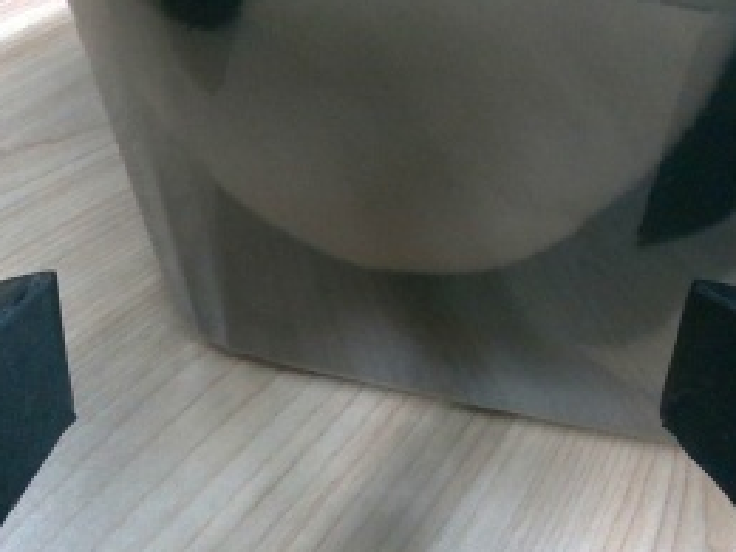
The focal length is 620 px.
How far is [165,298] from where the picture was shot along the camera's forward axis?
16.8cm

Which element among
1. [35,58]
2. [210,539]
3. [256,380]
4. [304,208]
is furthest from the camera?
[35,58]

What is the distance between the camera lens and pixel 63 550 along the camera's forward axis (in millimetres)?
127

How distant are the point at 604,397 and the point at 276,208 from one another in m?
0.09

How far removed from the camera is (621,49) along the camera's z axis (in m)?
0.08

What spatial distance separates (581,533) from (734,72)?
0.372 ft

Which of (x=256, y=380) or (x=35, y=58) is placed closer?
(x=256, y=380)

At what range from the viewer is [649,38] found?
0.07 meters

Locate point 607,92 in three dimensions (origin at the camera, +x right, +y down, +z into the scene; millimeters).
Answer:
(32, -25, 86)

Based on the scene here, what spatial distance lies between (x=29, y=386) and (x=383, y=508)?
93mm

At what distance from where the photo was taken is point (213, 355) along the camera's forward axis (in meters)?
0.16

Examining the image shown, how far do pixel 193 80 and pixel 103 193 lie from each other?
102 mm

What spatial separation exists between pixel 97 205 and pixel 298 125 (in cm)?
12.0

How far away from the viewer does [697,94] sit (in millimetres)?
79

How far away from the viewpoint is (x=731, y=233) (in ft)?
0.31

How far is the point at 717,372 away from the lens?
8.5 cm

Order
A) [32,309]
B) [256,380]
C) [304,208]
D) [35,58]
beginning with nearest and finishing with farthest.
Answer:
[32,309] < [304,208] < [256,380] < [35,58]

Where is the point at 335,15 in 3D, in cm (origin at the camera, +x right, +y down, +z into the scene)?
(-0.4, -3.2, 7.5)

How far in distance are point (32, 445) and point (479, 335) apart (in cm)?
8.4

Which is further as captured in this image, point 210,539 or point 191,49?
point 210,539

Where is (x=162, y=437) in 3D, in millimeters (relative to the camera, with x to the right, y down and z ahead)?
(-50, 39, 146)

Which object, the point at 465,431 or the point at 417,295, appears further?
the point at 465,431

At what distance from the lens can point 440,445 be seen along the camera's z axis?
6.22 inches
